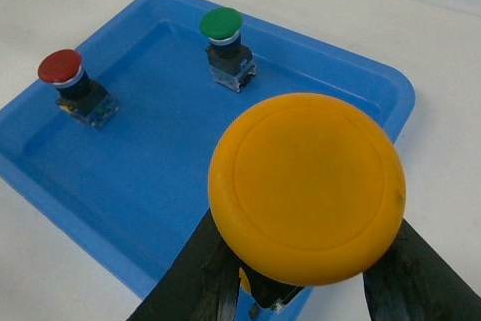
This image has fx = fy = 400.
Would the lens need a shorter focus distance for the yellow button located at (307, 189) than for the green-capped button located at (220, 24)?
Yes.

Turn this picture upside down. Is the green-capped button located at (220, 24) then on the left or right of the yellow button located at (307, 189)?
Right.

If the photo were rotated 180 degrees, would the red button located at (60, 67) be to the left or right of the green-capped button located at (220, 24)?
Right.

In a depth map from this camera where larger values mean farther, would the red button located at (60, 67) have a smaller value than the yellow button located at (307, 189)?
No.

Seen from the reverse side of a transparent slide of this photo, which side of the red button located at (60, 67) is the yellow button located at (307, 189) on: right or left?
Left.

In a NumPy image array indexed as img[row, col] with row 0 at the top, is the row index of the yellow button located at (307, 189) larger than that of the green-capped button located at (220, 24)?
Yes.

